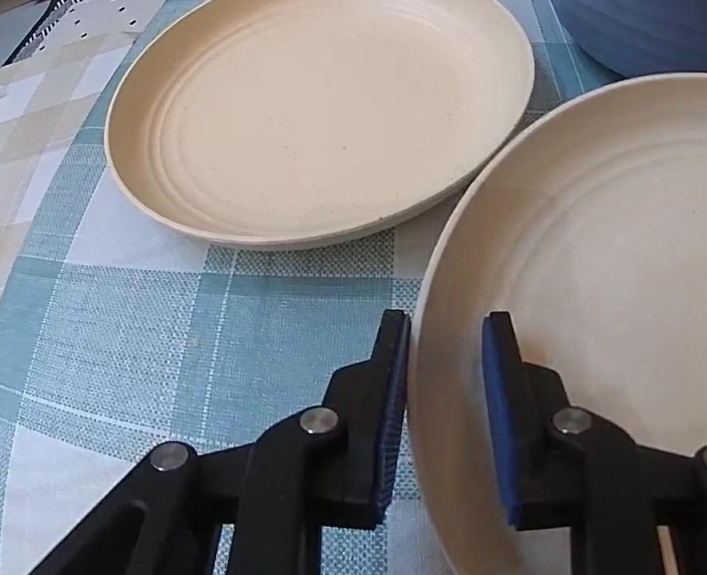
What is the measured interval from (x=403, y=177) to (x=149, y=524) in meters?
0.193

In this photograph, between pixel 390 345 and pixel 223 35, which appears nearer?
pixel 390 345

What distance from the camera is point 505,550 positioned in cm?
10.9

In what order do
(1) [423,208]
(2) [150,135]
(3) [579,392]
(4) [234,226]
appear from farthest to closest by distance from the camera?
1. (2) [150,135]
2. (4) [234,226]
3. (1) [423,208]
4. (3) [579,392]

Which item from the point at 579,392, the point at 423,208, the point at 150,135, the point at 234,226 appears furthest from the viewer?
the point at 150,135

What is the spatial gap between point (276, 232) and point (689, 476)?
189 millimetres

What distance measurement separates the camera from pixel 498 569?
10.4cm

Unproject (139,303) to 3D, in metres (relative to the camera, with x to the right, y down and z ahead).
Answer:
(-0.104, 0.011, 0.223)

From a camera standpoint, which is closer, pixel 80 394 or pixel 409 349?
pixel 409 349

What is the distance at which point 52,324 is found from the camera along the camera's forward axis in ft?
0.736

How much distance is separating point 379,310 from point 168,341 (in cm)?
9.7

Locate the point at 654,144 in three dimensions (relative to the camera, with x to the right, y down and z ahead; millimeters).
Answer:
(114, -52, 155)

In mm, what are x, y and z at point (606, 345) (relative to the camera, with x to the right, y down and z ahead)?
(82, 22, 147)

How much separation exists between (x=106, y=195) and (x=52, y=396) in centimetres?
12.1

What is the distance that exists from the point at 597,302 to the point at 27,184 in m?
0.545

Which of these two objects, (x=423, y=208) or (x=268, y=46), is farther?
(x=268, y=46)

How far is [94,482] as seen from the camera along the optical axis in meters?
0.182

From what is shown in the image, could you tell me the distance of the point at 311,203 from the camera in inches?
8.99

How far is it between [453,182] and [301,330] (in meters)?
0.088

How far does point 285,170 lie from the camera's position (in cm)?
24.2

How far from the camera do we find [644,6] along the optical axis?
170mm

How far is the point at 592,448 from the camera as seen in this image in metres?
0.068

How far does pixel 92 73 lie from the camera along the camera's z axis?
527 mm
